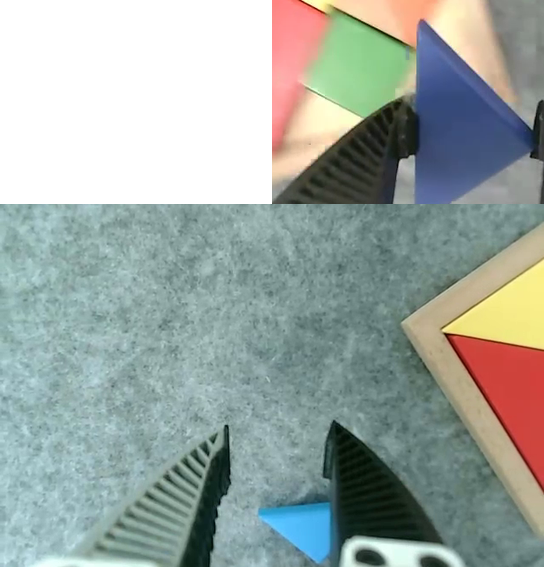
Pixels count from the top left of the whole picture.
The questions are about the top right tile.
Could you tell me the width of the green square near [359, 68]? Roughly is fine. Say it as you would aloud.
Thirty-five millimetres

Order the dark blue triangle near [456, 121] and the green square near [359, 68] by distance to the camera: which is closest?
The dark blue triangle

